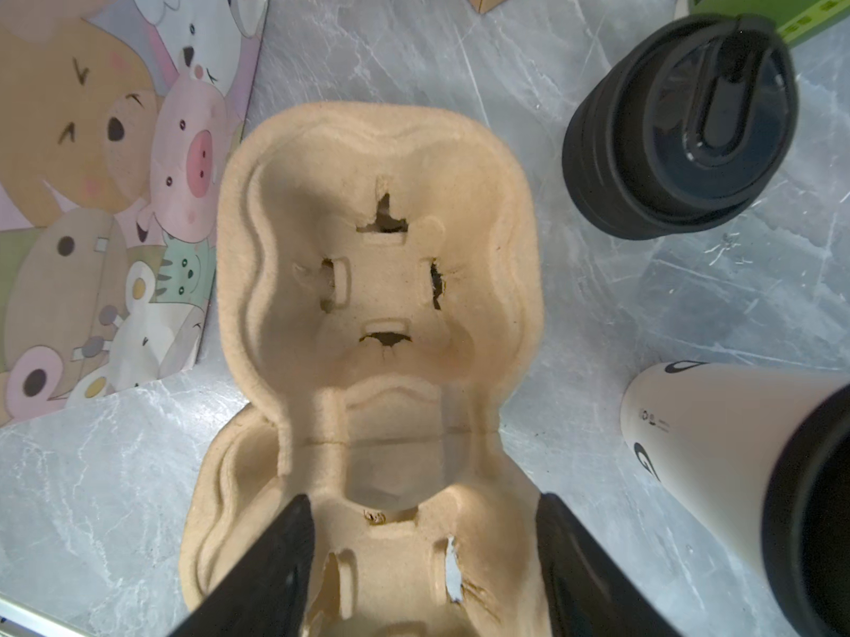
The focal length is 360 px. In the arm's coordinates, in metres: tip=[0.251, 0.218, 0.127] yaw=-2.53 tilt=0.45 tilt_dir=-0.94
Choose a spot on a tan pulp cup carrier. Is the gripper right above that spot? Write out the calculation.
Tan pulp cup carrier: at (381, 295)
Spot straight below the gripper: (421, 488)
Error right in the picture ~ -0.017 m
Error up in the picture ~ 0.054 m
Picture right, in the arm's axes = (cos(yaw), sin(yaw)) = (cos(-2.53), sin(-2.53)) = (-0.819, -0.574)
Picture up, in the arm's axes = (-sin(yaw), cos(yaw)) = (0.574, -0.819)
Move = error right * picture right + error up * picture up = -0.017 * (-0.819, -0.574) + 0.054 * (0.574, -0.819) = (0.045, -0.034) m
New position = tip + move = (0.251, 0.218) + (0.045, -0.034) = (0.296, 0.184) m
Distance to move = sqrt(0.045**2 + (-0.034)**2) = 0.056 m
Lined up (within 0.02 m)? 0.056 >= 0.02, so no
